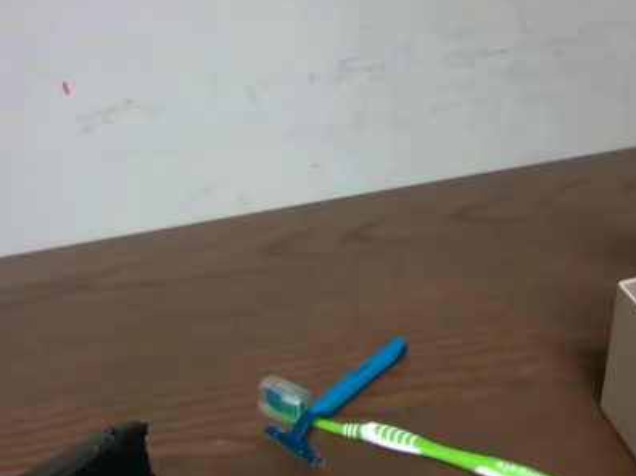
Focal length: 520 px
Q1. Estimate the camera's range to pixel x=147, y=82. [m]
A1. 0.56 m

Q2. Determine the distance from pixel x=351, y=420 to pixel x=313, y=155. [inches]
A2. 14 in

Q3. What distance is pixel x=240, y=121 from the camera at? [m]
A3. 0.58 m

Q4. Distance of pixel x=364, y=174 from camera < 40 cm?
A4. no

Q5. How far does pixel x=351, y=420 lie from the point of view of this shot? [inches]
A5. 13 in

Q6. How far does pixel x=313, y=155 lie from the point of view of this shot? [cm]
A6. 60 cm

